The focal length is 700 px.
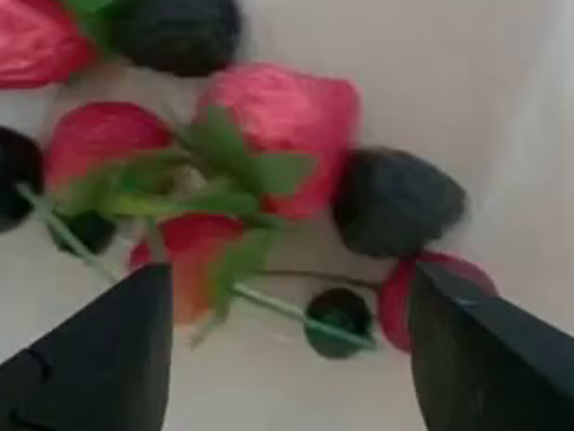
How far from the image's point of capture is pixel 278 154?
144mm

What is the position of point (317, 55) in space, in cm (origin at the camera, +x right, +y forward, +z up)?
(0.7, 16.1, 3.7)

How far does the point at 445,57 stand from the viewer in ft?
0.528

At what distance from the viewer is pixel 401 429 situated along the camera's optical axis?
165 millimetres

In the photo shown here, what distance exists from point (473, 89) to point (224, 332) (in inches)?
3.12

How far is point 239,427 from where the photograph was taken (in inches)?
6.46

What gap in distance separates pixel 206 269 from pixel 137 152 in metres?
0.029

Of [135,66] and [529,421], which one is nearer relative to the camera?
[529,421]

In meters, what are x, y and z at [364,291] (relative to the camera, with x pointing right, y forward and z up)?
(0.017, 0.162, -0.017)

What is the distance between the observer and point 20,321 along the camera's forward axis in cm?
16.3

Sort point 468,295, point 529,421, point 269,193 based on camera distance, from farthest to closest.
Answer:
point 269,193, point 468,295, point 529,421

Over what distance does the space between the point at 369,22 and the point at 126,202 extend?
0.069 m

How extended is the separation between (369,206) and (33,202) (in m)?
0.075

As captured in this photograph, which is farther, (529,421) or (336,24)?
(336,24)

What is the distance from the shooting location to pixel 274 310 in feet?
0.532

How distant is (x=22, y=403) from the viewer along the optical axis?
6.3cm

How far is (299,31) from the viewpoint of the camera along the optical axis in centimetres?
16.1

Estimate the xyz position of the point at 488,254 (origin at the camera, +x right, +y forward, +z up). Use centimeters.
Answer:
(4.5, 16.3, -0.9)

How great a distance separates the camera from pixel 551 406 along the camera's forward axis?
0.229ft

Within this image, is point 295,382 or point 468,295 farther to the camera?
point 295,382

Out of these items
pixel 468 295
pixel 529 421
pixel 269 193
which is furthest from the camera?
pixel 269 193

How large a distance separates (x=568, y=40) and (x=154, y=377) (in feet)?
0.403

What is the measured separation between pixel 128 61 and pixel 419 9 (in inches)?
2.64
